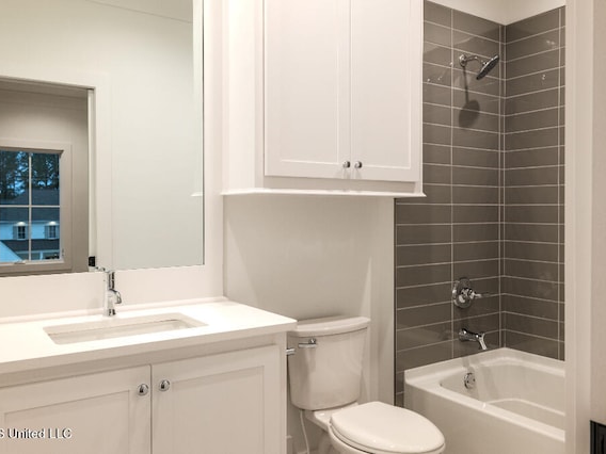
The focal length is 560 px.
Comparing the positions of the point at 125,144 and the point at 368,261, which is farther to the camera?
the point at 368,261

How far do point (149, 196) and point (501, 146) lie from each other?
78.4 inches

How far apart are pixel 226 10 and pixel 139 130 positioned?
1.95 feet

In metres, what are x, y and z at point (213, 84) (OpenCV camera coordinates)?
(-0.35, -0.56, 2.20)

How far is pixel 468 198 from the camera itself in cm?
296

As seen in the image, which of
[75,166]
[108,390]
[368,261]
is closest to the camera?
[108,390]

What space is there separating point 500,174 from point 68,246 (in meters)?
2.27

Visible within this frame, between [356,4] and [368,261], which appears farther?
[368,261]

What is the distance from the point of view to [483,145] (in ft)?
9.92

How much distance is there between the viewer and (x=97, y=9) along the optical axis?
198 cm

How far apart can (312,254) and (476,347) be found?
114 centimetres

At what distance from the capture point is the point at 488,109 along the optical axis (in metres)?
3.04

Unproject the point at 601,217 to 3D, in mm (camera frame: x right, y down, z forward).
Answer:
(278, -8, 517)

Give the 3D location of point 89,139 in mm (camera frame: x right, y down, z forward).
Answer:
(-742, -305, 1966)

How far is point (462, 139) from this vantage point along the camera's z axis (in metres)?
2.92

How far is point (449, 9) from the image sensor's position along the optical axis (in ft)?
9.35

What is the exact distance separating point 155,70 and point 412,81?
3.39 feet

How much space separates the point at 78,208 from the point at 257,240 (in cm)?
70

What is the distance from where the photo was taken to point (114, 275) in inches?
79.1

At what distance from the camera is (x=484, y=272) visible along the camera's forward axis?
3044 millimetres

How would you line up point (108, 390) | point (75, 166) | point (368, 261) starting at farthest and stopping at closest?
point (368, 261)
point (75, 166)
point (108, 390)

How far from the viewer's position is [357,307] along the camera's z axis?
2.62 meters

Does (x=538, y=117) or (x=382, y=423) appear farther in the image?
(x=538, y=117)
